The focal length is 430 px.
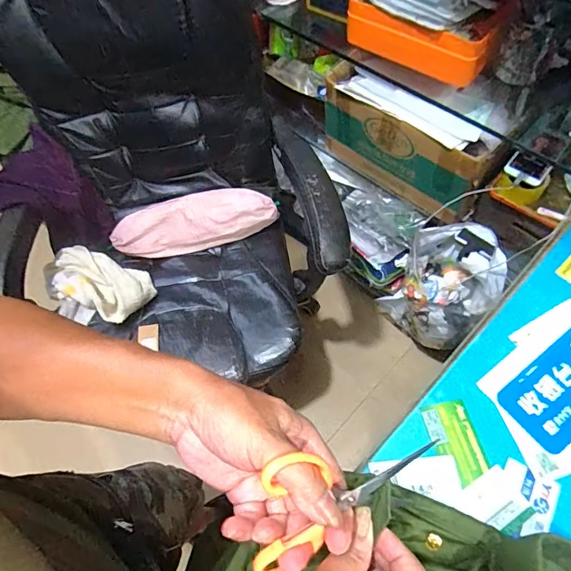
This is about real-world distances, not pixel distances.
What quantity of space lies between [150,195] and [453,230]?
76.3 cm

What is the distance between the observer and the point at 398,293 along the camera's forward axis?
1.277 m

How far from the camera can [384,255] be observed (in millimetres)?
1251

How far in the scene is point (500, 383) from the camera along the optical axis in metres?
0.491

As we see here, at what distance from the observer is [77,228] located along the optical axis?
3.290 ft

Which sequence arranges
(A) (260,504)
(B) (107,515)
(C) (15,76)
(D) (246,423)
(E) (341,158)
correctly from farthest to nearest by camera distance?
(E) (341,158) > (C) (15,76) > (B) (107,515) > (A) (260,504) > (D) (246,423)

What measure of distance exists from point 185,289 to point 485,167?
0.734 meters

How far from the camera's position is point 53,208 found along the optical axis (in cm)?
97.4

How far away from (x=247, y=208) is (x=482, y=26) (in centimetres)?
59.9

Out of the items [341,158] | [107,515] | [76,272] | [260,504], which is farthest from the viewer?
[341,158]

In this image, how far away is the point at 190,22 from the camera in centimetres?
79.7

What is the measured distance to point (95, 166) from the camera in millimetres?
1013

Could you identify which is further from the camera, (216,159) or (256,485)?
(216,159)

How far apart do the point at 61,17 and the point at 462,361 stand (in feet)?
2.939

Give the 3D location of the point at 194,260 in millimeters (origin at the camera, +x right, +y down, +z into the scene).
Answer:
(-235, -65, 1098)

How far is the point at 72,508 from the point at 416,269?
926 mm

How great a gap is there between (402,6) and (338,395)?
104.6cm

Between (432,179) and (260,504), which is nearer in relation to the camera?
(260,504)

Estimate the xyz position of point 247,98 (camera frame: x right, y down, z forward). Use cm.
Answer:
(-8.4, -41.3, 94.4)

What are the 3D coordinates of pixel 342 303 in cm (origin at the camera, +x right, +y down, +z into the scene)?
(19.5, 6.1, 146.2)

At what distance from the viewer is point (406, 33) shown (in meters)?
0.878

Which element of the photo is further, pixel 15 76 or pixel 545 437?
pixel 15 76

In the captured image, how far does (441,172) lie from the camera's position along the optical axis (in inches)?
37.33
